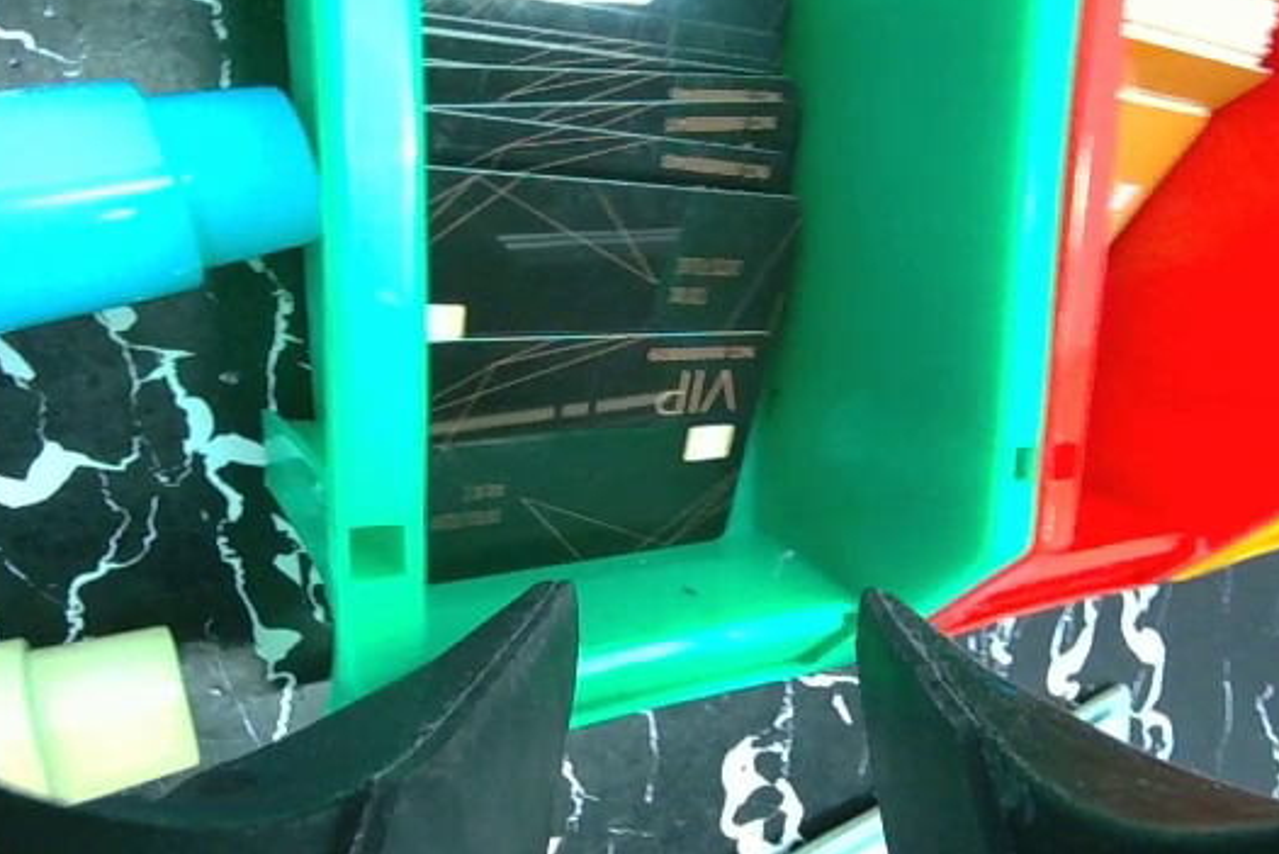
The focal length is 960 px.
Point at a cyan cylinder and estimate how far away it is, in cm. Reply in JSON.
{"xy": [113, 195], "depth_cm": 13.5}
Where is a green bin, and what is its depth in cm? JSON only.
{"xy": [939, 390], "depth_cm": 17.9}
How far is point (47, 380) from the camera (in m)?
0.156
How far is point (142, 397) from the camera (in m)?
0.164
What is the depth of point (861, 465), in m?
0.200
